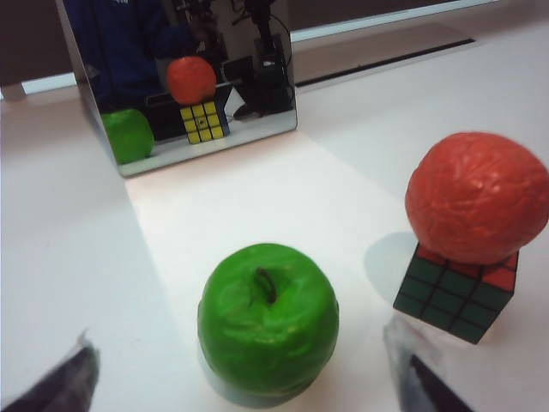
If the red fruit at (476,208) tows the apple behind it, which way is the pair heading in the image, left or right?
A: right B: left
A
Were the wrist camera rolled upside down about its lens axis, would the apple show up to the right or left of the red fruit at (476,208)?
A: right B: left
A
